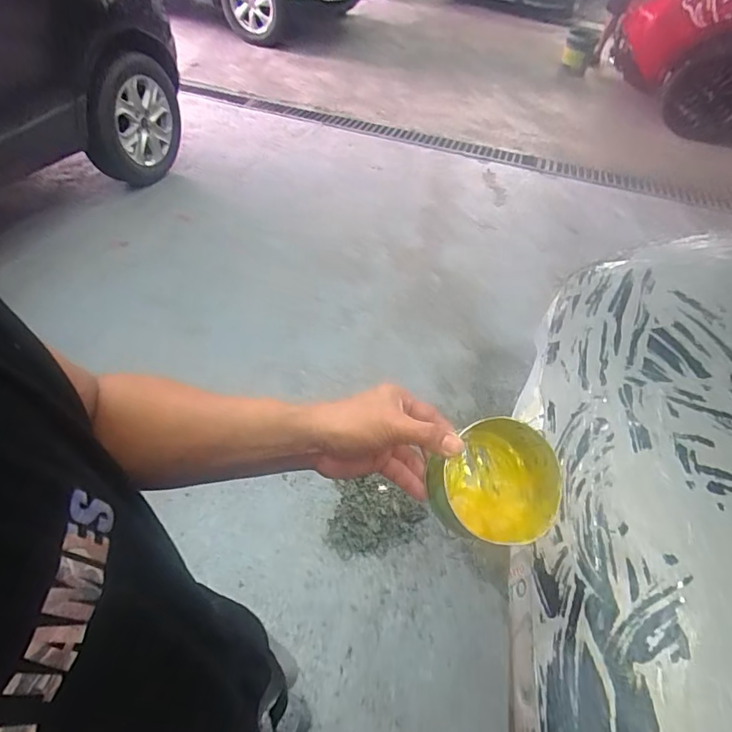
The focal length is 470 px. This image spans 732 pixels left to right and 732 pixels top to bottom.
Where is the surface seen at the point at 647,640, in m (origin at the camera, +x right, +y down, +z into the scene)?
(0.249, 0.242, 0.416)

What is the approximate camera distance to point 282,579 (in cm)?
132.4

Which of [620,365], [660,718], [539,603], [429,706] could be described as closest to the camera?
[660,718]

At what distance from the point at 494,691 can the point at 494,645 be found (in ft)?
0.33

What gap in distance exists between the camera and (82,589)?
238 mm

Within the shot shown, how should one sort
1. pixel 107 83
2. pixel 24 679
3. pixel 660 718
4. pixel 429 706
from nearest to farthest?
pixel 24 679
pixel 660 718
pixel 429 706
pixel 107 83

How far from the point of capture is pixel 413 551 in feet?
4.58

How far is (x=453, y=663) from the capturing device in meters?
1.23

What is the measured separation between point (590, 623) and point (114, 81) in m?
2.89

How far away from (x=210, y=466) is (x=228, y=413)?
0.05 metres

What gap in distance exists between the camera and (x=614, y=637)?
16.69 inches

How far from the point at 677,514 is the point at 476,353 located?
1.48 m

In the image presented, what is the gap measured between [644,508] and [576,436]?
0.11 meters

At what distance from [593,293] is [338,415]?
1.925 feet

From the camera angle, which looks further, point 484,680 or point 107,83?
point 107,83

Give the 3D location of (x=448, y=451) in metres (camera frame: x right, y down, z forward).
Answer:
(0.065, 0.068, 0.374)

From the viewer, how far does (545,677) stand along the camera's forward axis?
1.405 feet

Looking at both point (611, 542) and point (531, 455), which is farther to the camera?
point (611, 542)

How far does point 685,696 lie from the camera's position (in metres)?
0.39

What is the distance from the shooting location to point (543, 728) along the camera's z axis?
40.8cm

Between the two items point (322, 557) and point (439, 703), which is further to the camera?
point (322, 557)

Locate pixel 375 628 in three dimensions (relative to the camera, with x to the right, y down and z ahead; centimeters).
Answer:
(2.4, 70.6, 126.5)

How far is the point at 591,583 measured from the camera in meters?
0.46
